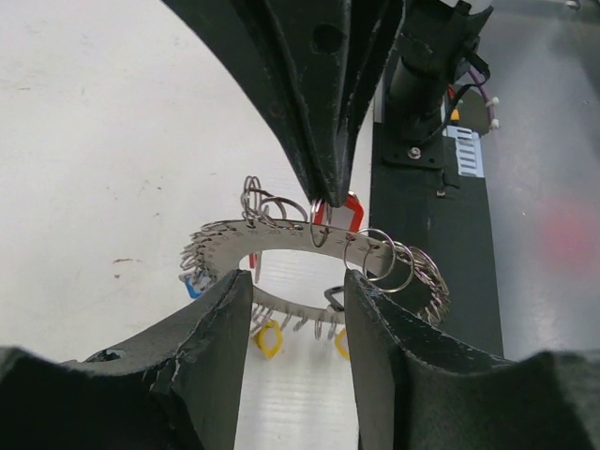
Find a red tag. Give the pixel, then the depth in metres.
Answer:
(351, 212), 0.177 metres

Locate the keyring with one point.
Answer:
(221, 242)

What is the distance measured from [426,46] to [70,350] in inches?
16.57

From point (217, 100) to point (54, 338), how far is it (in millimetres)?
302

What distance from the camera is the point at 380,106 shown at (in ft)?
1.617

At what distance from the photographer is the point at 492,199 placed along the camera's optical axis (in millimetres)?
442

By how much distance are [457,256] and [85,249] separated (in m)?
0.362

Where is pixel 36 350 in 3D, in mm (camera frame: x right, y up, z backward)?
(-225, -107, -342)

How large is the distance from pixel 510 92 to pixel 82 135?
0.520 metres

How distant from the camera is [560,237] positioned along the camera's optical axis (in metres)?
0.424

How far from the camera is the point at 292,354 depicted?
353mm

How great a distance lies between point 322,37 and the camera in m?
0.103

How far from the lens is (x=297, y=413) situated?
33.2cm

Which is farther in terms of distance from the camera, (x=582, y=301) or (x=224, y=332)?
(x=582, y=301)

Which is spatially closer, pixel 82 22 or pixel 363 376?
pixel 363 376

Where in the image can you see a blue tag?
(190, 289)

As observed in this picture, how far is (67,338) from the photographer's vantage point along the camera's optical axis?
0.348m

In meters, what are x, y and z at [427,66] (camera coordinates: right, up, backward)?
(0.125, 0.155, -0.395)

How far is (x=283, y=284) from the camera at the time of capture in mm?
382

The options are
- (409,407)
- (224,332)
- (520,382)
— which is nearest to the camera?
(520,382)
